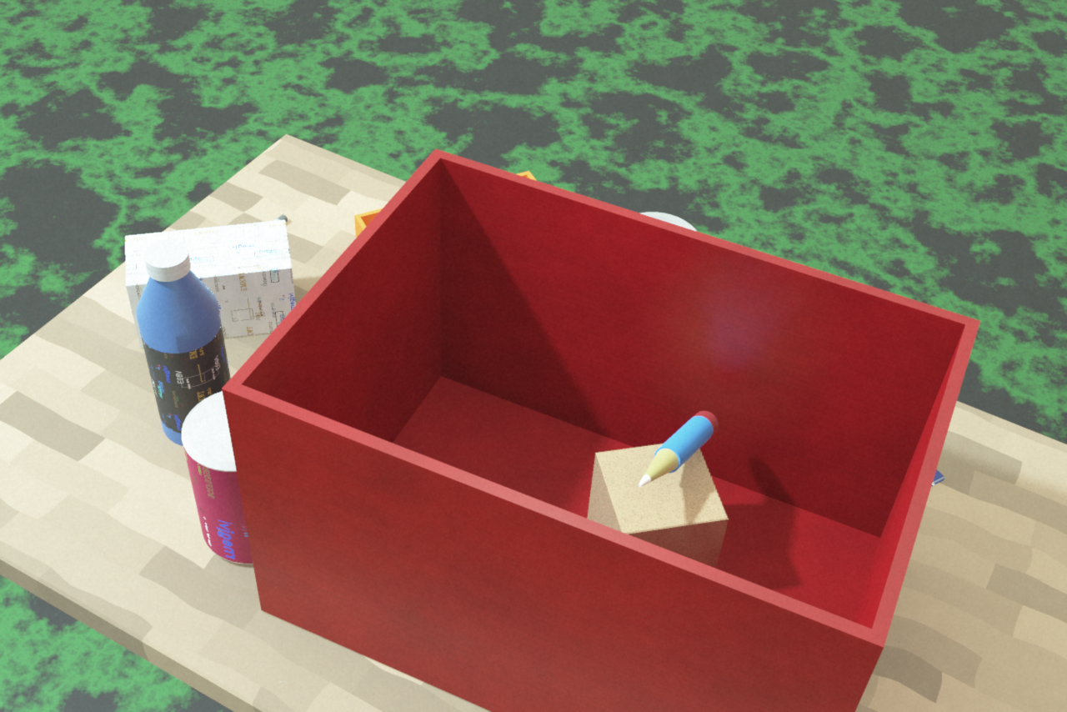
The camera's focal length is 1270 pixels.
The spot at pixel <436, 574> and the spot at pixel <992, 34>: which is further from the camera?
A: the spot at pixel <436, 574>
B: the spot at pixel <992, 34>
Answer: B
Relative to the camera, is the spot at pixel <713, 472> nearer than the spot at pixel <794, 619>?
A: Yes
B: No
Answer: B
How far away from the viewer does the bottle at <180, 335> sit?
A: 0.233 m
B: 0.889 m
C: 0.455 m
D: 0.119 m
Answer: B
distance from camera to the marker at <681, 446>?
A: 0.846 m
B: 0.500 m
Answer: A
Could you estimate how far the spot at pixel <296, 108> is from the camera?
A: 1.218 m
B: 2.474 m
C: 0.600 m
D: 5.025 m
Answer: B
The marker at <681, 446> to the bottle at <180, 335>, how far?
A: 0.181 m
B: 0.092 m
C: 0.047 m
D: 0.357 m
Answer: D
